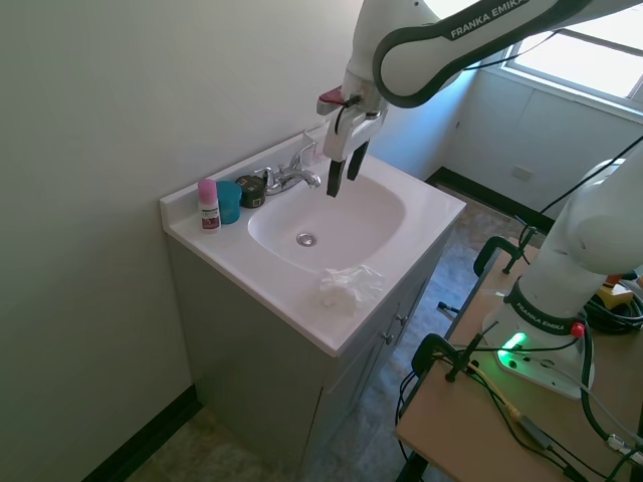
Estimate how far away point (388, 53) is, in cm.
50.6
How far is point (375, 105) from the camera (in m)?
0.643
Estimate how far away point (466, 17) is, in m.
0.459
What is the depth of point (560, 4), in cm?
42.5
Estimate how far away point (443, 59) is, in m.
0.484
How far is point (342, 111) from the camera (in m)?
0.604
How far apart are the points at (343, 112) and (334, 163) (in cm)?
10.9
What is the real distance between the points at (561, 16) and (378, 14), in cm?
23.9
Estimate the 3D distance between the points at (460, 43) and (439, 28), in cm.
3.2
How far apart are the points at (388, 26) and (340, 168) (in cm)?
23.2
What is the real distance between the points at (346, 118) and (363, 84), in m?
0.062
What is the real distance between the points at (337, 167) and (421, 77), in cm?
23.8
